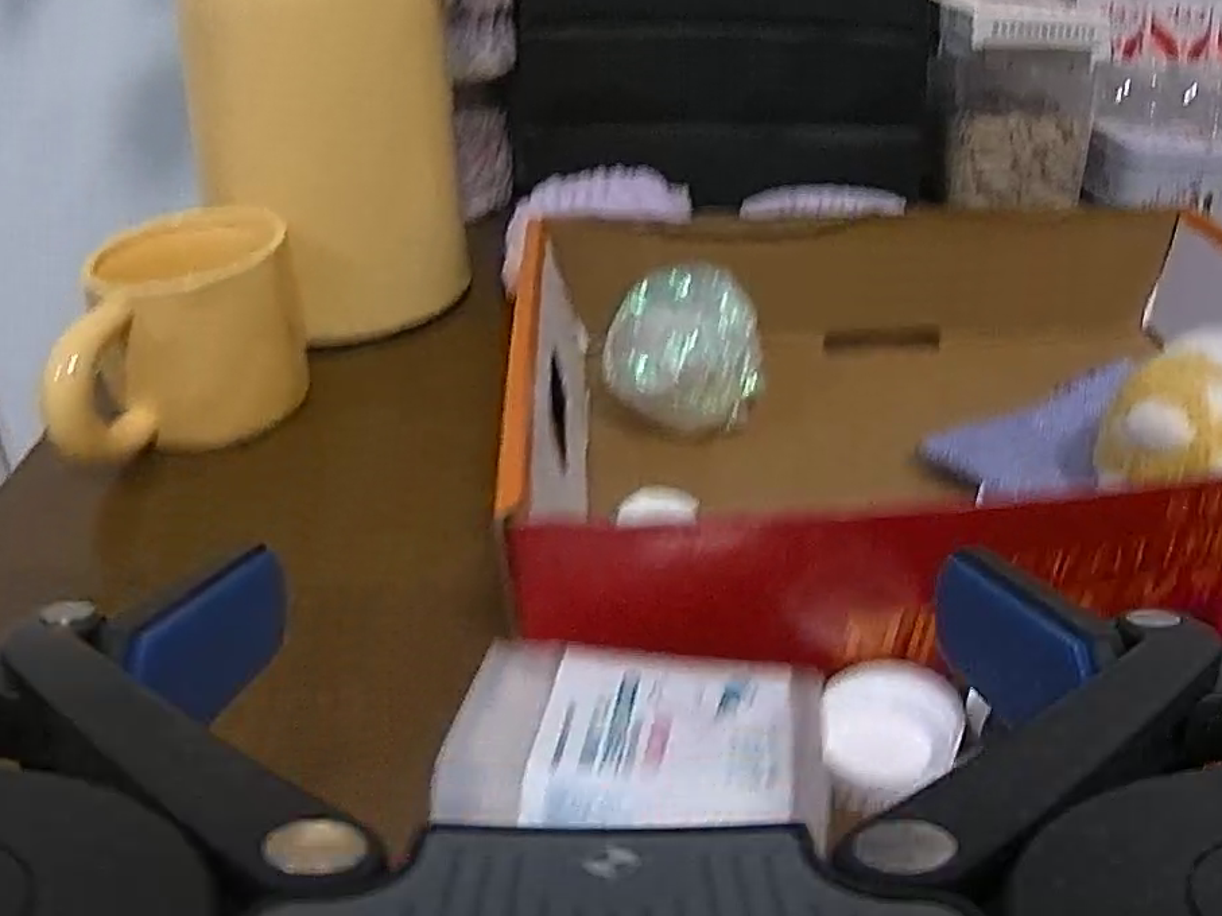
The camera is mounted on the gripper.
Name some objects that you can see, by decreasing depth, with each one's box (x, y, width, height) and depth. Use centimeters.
1. yellow mug: [40, 206, 269, 255], 37.6 cm
2. blue cloth: [920, 360, 216, 141], 36.3 cm
3. clear plastic box: [428, 641, 402, 208], 20.1 cm

